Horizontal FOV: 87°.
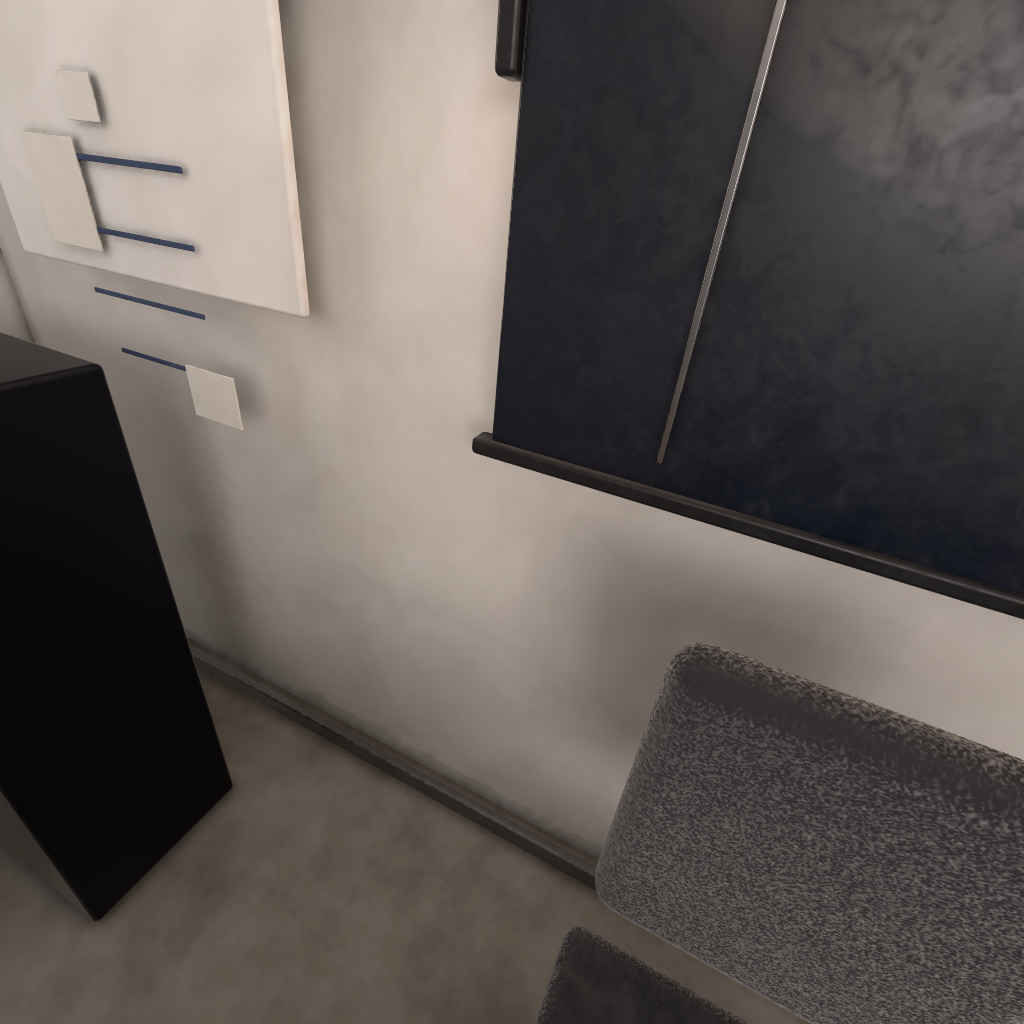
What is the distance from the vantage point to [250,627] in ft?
6.742

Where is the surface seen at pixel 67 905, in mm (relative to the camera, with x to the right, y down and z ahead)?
(-1241, 1099, 1493)

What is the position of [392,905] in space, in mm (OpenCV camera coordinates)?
(-350, 1152, 1566)

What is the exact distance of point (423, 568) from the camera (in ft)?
4.838

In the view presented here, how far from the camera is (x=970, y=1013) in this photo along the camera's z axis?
2.116 feet

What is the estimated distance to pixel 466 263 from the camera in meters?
1.033

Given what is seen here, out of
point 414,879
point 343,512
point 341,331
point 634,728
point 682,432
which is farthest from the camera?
point 414,879

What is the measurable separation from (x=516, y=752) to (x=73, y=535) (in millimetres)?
1284

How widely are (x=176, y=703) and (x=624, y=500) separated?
4.378 feet

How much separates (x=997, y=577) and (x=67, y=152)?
74.65 inches

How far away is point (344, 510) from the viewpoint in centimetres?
151.1

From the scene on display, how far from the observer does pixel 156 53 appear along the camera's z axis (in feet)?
3.157

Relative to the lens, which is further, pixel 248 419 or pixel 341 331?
pixel 248 419

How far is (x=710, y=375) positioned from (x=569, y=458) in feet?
0.913

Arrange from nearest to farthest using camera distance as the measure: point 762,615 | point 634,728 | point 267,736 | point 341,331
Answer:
1. point 762,615
2. point 341,331
3. point 634,728
4. point 267,736

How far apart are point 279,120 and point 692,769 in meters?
1.198

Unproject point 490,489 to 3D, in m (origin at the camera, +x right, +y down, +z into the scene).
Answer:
(-0.050, -0.053, 1.251)

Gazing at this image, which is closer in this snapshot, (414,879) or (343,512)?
(343,512)

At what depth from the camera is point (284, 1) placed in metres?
0.964

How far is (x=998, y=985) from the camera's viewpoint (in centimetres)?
60.8

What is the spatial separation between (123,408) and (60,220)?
0.658m

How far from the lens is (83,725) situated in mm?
1245

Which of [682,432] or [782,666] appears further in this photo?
[782,666]
